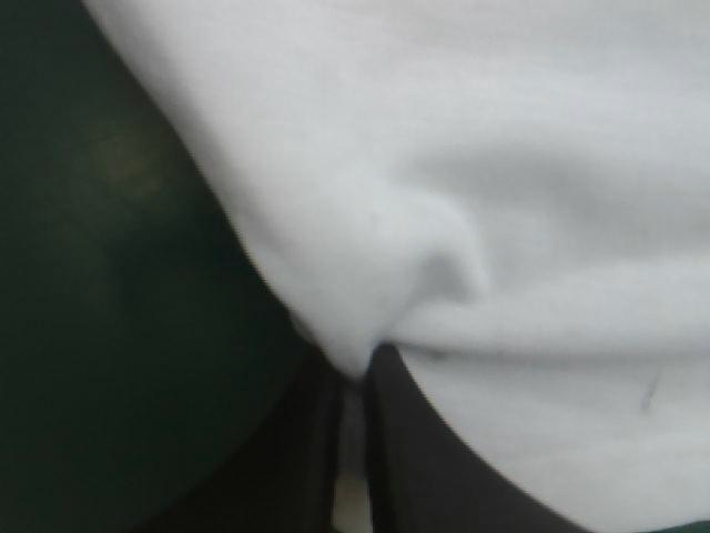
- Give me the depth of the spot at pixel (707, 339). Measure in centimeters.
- about 11.1 centimeters
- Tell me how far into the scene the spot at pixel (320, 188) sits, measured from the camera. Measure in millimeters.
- about 98 millimeters
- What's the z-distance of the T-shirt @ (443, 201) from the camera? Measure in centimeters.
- about 10.2 centimeters
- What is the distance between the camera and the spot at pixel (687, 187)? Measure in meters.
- about 0.101 meters
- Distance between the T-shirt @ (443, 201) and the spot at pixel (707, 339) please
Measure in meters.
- about 0.061 meters
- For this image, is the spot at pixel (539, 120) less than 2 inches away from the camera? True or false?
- false
